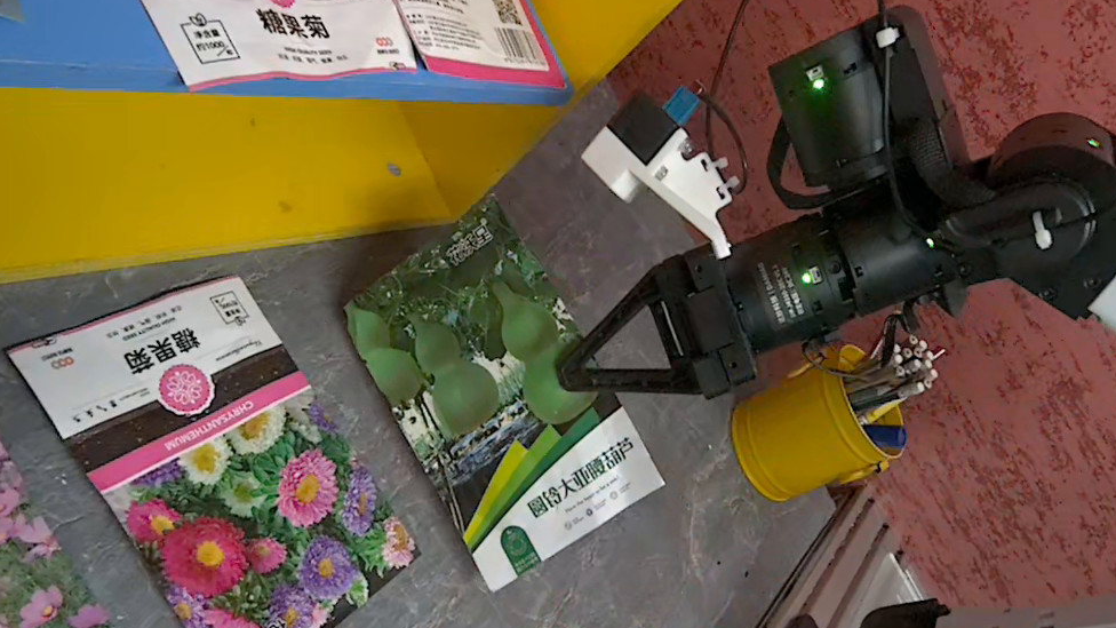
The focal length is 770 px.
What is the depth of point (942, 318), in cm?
73.2
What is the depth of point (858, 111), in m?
0.344
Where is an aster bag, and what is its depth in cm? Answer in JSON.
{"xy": [197, 429], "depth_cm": 36.7}
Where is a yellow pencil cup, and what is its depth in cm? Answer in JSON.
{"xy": [807, 448], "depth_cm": 63.6}
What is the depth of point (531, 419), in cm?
43.2
